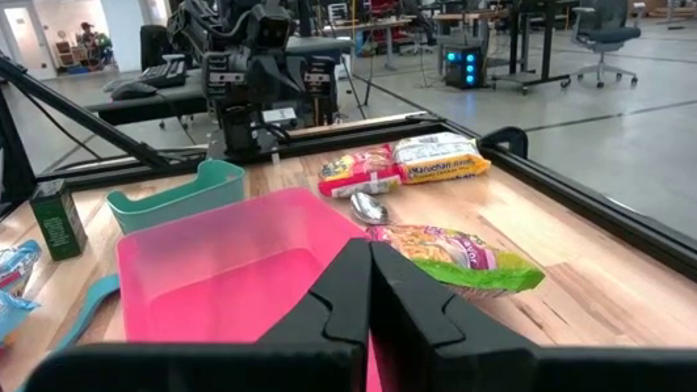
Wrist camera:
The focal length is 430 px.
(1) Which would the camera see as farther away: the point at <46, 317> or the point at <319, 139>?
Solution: The point at <319, 139>
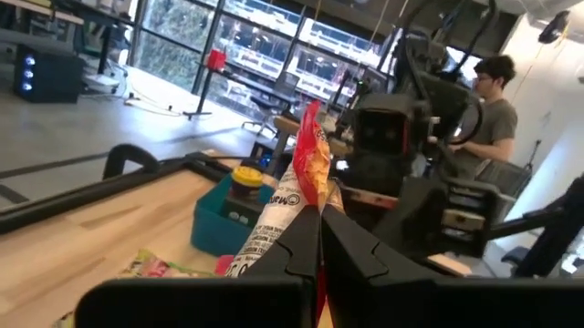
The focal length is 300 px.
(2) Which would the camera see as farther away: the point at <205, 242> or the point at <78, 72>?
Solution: The point at <78, 72>
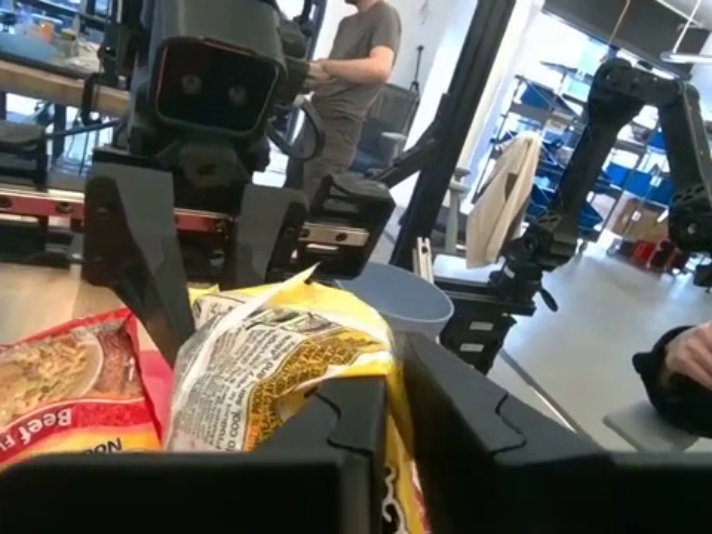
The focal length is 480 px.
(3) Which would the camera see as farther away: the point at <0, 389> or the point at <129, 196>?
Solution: The point at <0, 389>
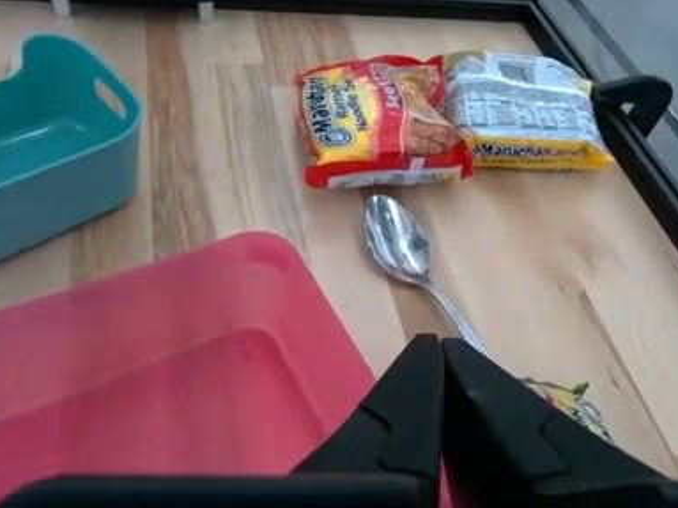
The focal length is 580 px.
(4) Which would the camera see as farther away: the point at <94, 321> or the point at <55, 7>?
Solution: The point at <55, 7>
